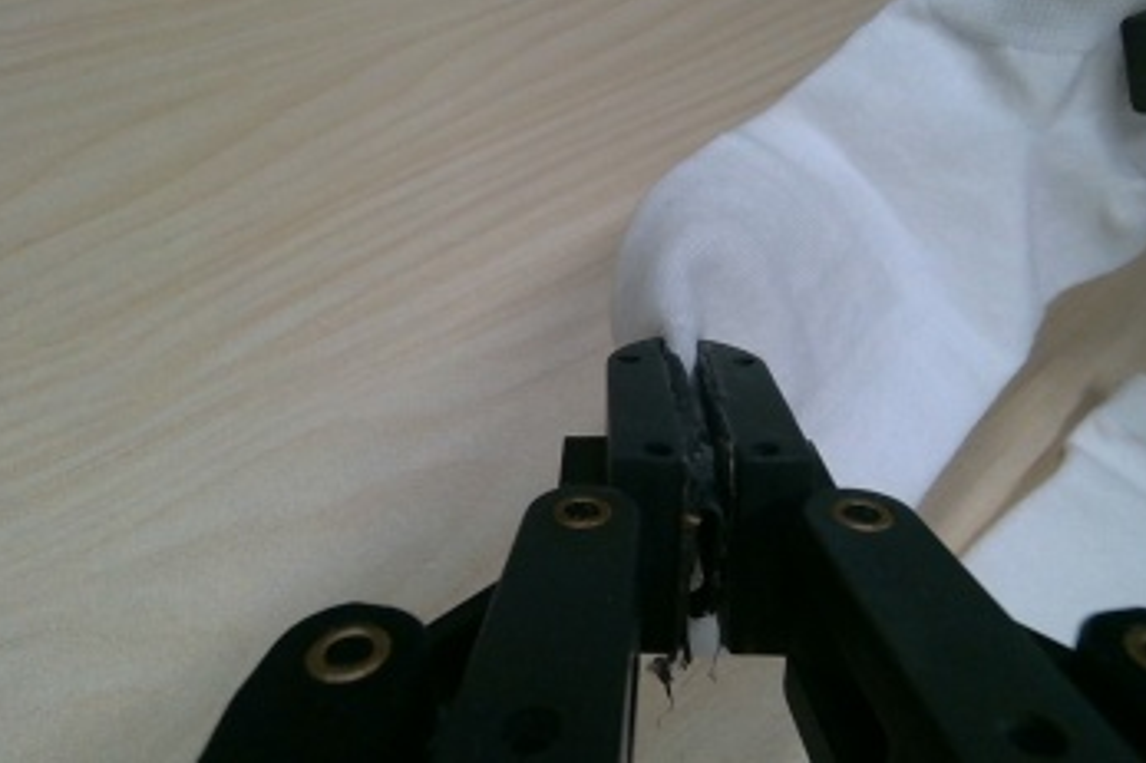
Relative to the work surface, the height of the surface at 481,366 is 0.0 cm.
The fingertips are 5.4 cm off the work surface.
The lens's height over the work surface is 14.7 cm.
